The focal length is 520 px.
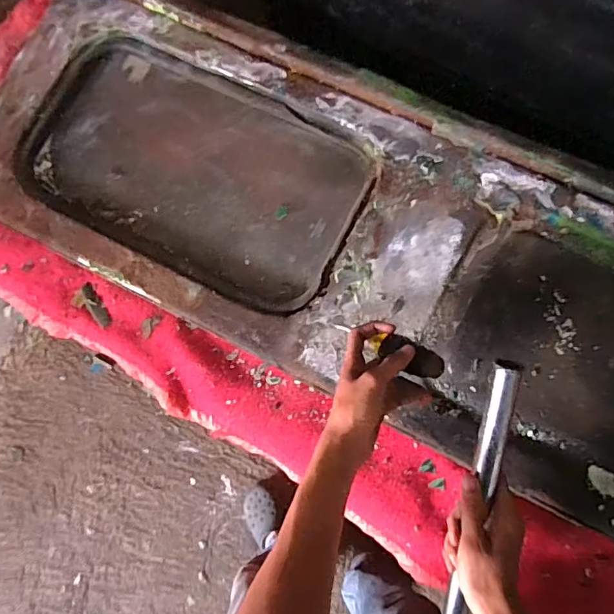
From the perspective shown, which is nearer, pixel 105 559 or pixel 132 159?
pixel 132 159

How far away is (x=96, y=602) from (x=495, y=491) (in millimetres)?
1186

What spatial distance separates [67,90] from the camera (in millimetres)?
743

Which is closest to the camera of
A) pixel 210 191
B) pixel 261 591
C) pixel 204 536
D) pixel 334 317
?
pixel 261 591

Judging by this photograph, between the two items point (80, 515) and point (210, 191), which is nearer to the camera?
point (210, 191)

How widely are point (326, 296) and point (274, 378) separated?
13.7 cm

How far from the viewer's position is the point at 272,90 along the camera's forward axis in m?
0.693

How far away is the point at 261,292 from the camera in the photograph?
65.5 cm

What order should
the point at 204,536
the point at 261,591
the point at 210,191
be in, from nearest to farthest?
the point at 261,591 < the point at 210,191 < the point at 204,536

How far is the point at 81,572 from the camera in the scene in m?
1.275

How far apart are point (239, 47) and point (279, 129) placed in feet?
0.375

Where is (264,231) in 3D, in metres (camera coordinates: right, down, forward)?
(-0.054, -0.098, 0.681)

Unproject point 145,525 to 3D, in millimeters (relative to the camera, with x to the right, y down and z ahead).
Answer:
(-405, 550, 1292)

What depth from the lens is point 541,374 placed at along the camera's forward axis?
0.588 metres

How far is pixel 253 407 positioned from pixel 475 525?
320 mm

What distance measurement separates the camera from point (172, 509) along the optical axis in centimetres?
128.8

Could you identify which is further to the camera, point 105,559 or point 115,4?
point 105,559

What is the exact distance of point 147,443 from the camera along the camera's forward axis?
133.2cm

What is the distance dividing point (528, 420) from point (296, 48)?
1.804 feet

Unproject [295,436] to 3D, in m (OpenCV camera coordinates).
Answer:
(-0.014, 0.166, 0.654)

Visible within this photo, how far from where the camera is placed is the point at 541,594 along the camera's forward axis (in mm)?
578

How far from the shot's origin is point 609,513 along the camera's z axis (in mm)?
531

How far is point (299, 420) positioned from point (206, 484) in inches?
29.81
